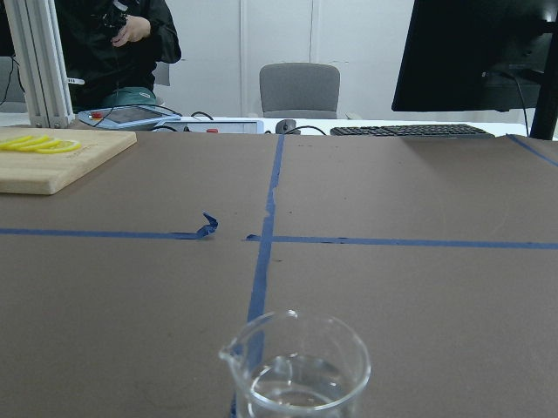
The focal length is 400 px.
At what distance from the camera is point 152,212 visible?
15.88 inches

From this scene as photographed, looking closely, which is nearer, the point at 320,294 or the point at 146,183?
the point at 320,294

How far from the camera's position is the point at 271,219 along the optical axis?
1.291 ft

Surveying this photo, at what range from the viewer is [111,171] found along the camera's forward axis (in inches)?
20.19

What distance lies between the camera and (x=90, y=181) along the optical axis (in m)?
0.48

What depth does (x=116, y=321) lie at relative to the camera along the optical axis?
25.0cm

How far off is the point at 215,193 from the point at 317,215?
122mm

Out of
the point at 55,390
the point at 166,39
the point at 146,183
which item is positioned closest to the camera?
the point at 55,390

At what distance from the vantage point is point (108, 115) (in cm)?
122.5

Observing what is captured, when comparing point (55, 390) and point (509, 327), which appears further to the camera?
point (509, 327)

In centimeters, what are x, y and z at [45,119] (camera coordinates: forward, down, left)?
(68.8, -15.1, 40.1)

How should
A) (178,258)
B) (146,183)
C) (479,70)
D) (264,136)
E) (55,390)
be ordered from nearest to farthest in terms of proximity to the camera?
(55,390) → (178,258) → (146,183) → (264,136) → (479,70)

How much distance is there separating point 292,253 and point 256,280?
0.05m

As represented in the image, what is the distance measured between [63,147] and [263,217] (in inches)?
12.69

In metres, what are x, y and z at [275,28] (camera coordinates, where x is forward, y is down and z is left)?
(2.414, -1.076, 0.025)

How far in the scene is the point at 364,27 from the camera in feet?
7.94

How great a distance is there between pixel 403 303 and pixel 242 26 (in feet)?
8.01

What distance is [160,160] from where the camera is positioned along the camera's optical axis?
0.56 meters

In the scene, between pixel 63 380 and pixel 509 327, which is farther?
pixel 509 327

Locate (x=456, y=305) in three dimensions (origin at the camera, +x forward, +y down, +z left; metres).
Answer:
(0.272, 0.066, -0.119)

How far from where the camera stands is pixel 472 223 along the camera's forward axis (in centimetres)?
39.4

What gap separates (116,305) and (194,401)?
0.10 m

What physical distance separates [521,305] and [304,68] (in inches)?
80.97
